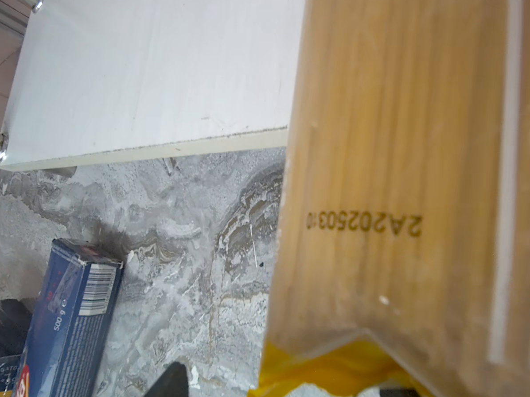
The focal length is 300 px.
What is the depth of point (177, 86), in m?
0.16
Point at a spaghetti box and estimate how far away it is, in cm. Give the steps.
Location: (60, 358)
Edges: (21, 356), (94, 376)
Apparent size = sqrt((94 - 21)^2 + (376 - 356)^2) = 76 px
True size ≈ 6.0 cm
Distance = focal length * true size / apparent size = 300 * 6.0 / 76 = 23.7 cm
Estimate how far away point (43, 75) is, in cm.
27.3
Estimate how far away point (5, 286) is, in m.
0.41
